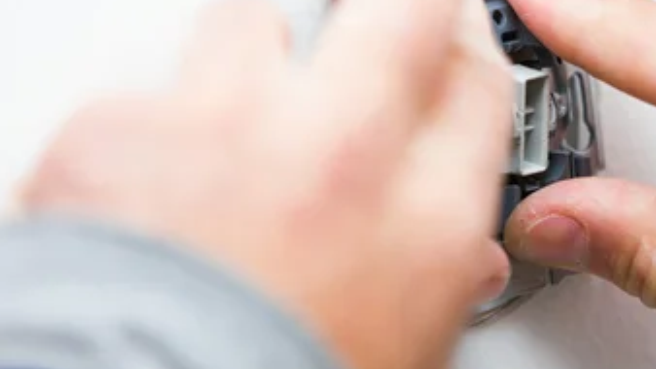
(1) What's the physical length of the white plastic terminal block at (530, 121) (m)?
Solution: Looks like 0.024 m.
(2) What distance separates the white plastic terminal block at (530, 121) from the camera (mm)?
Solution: Its depth is about 391 mm.
